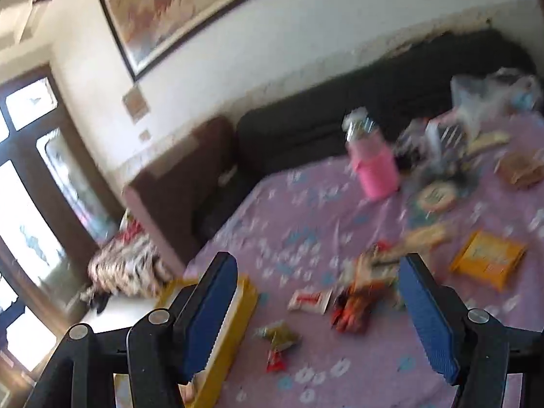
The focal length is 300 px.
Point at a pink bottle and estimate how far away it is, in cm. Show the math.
Pixel: (374, 168)
Edge pixels: (349, 113), (390, 196)
Apparent size = sqrt((390 - 349)^2 + (196 - 113)^2) = 93 px
Actual size: about 19.8 cm
Depth = focal length * actual size / apparent size = 300 * 19.8 / 93 = 63.9 cm
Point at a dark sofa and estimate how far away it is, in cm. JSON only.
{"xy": [331, 117], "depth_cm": 172.6}
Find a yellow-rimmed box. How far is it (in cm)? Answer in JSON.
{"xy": [222, 350], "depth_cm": 38.7}
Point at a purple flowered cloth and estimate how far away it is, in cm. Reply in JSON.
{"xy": [404, 394], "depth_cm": 27.1}
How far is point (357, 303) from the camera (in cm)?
40.2
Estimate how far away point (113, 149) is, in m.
2.811
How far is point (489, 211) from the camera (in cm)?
45.1
